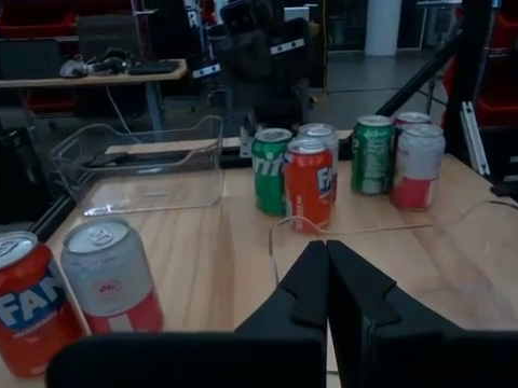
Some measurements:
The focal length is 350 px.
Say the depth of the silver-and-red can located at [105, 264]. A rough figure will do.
Approximately 0.28 metres.
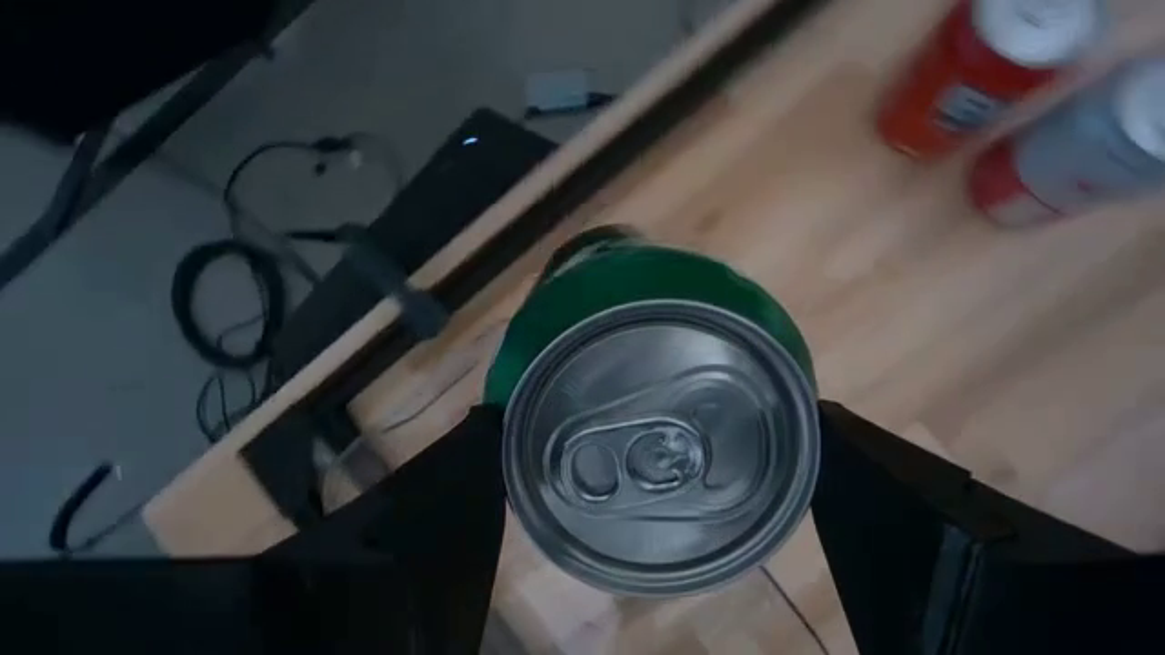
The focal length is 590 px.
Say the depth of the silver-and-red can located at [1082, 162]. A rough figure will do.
Approximately 0.29 metres.
